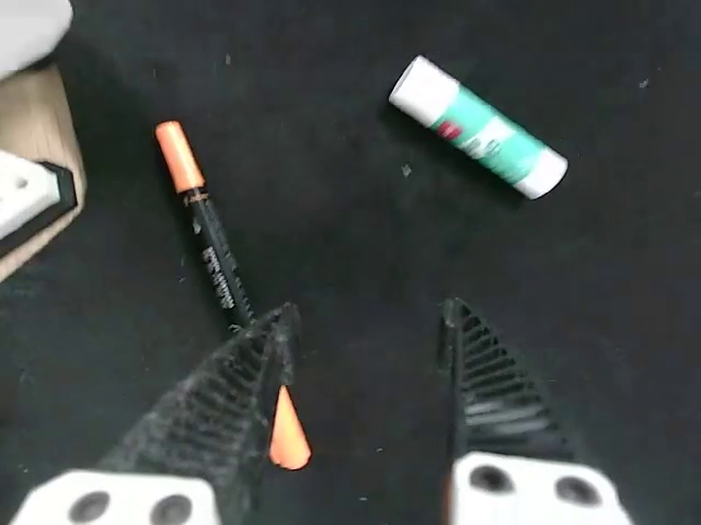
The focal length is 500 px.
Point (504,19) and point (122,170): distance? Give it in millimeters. 184 mm
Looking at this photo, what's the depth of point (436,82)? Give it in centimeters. 20.5 cm
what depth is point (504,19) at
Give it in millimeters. 235 mm
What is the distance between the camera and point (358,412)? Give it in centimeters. 21.0 cm
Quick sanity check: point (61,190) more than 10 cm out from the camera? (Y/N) Y
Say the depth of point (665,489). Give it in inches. 9.7 in
